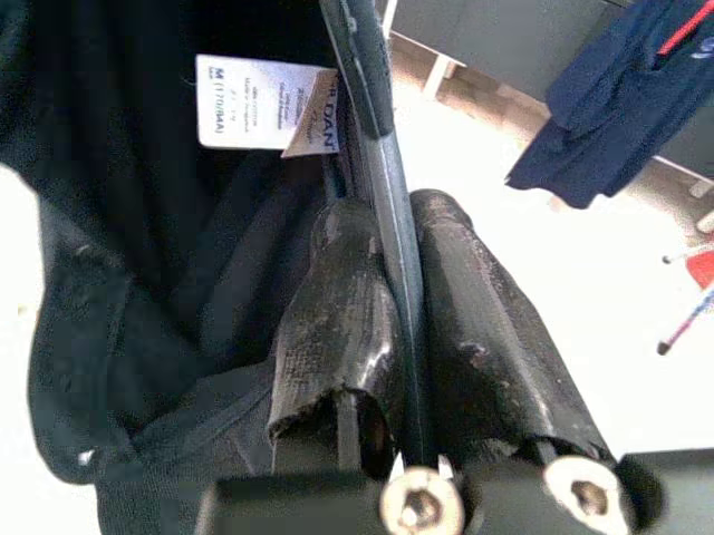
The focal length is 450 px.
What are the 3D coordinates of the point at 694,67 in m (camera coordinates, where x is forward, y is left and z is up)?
(0.860, -0.638, 0.370)

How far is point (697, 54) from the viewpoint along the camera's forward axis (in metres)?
0.85

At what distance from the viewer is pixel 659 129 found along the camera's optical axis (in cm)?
95.2

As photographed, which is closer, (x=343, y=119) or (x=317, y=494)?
(x=317, y=494)

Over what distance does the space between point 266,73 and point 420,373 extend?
0.261 ft

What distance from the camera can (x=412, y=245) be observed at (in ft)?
0.21

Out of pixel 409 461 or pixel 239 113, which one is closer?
pixel 409 461

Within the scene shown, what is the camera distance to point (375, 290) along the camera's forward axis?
0.197ft

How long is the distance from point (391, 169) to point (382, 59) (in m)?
0.01

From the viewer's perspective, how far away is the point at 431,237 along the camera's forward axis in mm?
71

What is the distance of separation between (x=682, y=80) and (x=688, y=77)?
0.43 inches

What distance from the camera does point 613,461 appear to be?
6.0cm

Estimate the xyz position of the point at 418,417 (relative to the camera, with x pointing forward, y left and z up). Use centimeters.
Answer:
(6.1, -0.8, -2.1)

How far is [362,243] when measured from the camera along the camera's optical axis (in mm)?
69

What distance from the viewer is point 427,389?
0.204ft

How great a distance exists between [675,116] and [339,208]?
110.0 centimetres
